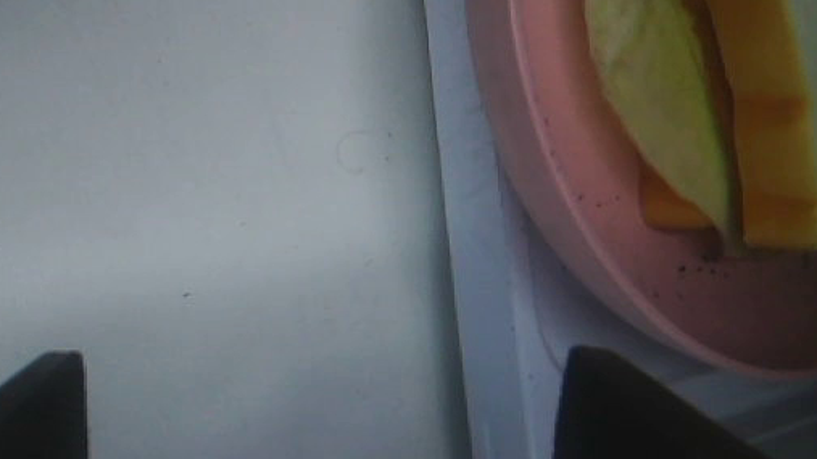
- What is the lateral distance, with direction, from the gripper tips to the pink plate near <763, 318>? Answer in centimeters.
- My estimate is 12.5 cm to the right.
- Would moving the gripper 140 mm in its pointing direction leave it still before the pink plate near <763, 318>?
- nope
